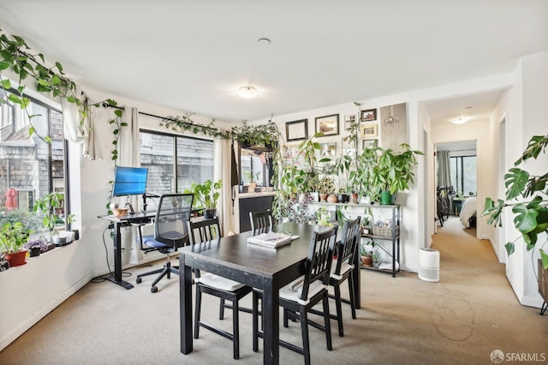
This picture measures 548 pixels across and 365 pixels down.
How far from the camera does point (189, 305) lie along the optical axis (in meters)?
2.01

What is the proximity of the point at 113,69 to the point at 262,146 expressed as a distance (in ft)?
11.1

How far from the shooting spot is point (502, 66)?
2873 millimetres

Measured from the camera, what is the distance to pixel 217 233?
102 inches

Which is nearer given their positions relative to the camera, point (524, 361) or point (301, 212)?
point (524, 361)

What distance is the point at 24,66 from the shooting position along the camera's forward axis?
2.18 meters

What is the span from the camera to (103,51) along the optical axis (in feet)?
7.93

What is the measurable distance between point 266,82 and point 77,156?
2496 mm

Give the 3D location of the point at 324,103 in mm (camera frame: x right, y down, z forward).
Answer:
(800, -1244, 4184)

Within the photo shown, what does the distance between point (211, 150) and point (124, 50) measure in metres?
3.00

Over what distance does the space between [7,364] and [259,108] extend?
3925mm

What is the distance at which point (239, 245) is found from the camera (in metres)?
2.17

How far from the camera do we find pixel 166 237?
3.25 m

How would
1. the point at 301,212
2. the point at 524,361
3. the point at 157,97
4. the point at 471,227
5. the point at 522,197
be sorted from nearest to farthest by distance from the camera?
the point at 524,361, the point at 522,197, the point at 157,97, the point at 301,212, the point at 471,227

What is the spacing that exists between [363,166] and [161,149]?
3.28 m

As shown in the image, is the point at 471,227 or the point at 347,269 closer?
the point at 347,269

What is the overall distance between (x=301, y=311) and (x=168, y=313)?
153 centimetres

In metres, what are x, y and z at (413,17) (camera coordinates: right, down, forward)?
(1.04, -1.22, 1.97)

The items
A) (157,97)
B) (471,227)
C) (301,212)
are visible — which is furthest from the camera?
(471,227)

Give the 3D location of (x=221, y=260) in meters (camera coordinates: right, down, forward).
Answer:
(-0.35, 0.52, 1.78)

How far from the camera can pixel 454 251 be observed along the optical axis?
4.69 metres

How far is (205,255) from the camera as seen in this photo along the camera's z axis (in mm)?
1885

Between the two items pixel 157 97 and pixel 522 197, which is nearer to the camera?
pixel 522 197
